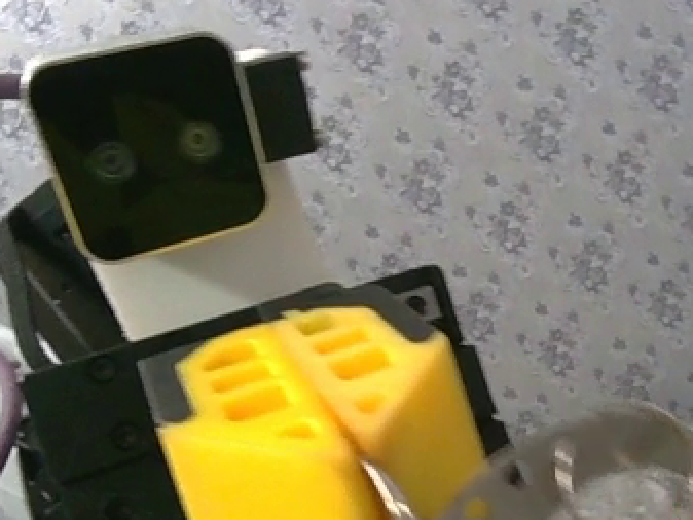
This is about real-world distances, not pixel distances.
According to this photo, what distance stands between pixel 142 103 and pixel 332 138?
0.55 metres

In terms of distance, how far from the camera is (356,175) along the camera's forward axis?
72.1cm

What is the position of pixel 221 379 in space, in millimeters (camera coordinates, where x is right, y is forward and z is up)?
(-22, 144, -21)

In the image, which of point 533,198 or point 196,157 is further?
point 533,198

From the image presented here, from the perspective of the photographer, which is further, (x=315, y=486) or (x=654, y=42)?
(x=654, y=42)

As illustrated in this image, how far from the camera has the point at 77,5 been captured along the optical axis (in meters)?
0.70

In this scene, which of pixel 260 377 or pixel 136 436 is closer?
pixel 260 377

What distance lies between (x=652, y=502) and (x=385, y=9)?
1.526 feet

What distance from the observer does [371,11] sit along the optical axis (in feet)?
2.30

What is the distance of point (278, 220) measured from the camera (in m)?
0.19

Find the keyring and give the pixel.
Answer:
(517, 514)

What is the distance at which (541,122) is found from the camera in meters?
0.72

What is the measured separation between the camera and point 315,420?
12.0cm

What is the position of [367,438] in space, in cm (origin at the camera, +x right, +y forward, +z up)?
(0.3, 11.0, -2.5)

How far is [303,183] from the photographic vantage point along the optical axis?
723 millimetres

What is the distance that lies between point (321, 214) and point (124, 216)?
1.795 feet

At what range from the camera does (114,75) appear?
0.571 ft

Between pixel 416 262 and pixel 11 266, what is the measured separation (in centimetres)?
49.5
